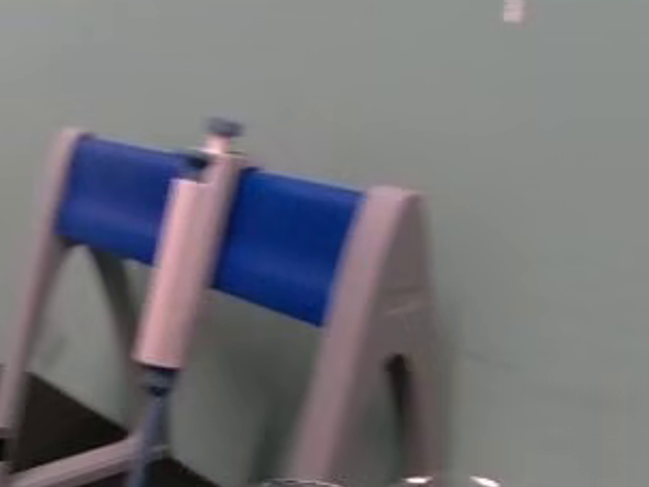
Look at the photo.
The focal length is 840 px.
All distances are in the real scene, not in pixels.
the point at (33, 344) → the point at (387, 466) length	26.4 centimetres
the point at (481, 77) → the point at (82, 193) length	26.6 centimetres
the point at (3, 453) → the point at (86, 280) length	35.7 centimetres
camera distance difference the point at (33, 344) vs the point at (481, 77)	11.8 centimetres
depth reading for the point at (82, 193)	55.7 centimetres
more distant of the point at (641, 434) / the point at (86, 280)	the point at (86, 280)
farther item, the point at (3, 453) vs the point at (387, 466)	the point at (387, 466)
